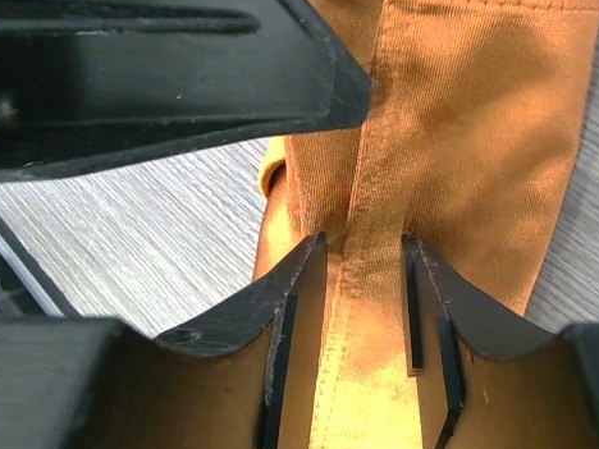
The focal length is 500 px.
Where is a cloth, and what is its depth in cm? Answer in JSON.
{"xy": [478, 56], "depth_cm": 13.5}
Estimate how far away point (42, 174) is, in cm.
7.7
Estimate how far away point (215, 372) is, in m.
0.047
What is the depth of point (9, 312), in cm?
30.0
